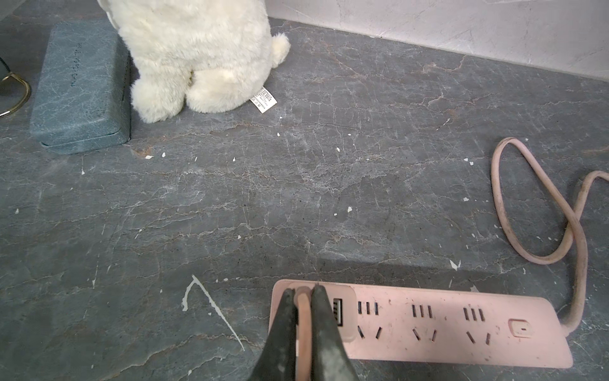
The distance separating the surface at (84, 48) and the power strip at (428, 326) is roughly 418mm.
Measured from the camera, the surface at (330, 256) is 200mm away.
The estimated distance from the surface at (438, 169) to the surface at (304, 306) is 245mm.
Of the surface at (474, 224) and the power strip at (428, 326), the one farther from the camera is the surface at (474, 224).
The camera sees the surface at (487, 310) at a depth of 167mm.
The surface at (304, 306) appears at a camera distance of 79mm.
From the viewpoint of this photo, the surface at (146, 170) is 216mm away.
